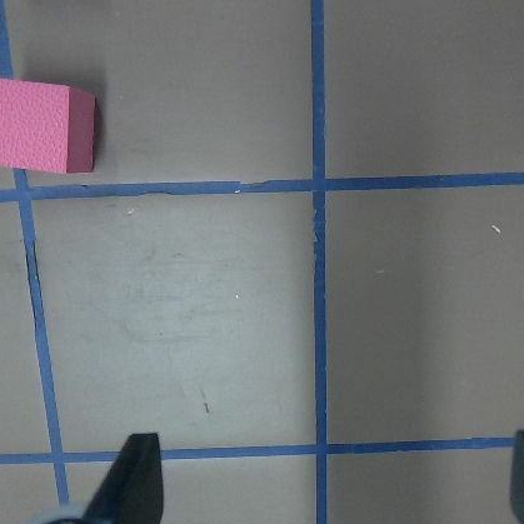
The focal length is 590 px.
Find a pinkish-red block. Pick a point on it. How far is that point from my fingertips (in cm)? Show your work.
Where the fingertips would meet: at (336, 440), depth ≈ 15.9 cm
Pinkish-red block: at (36, 123), depth ≈ 40.6 cm
Ahead = object depth - fingertip depth = 40.6 - 15.9 = 24.7 cm
Right of the fingertips ≈ -19.0 cm
Down from the fingertips ≈ -16.0 cm
Distance = √(ahead² + right² + down²) = √(24.7² + (-19.0)² + (-16.0)²) = 35.0 cm
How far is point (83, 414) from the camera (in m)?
0.53
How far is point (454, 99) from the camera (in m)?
0.47
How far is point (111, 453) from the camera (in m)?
0.54
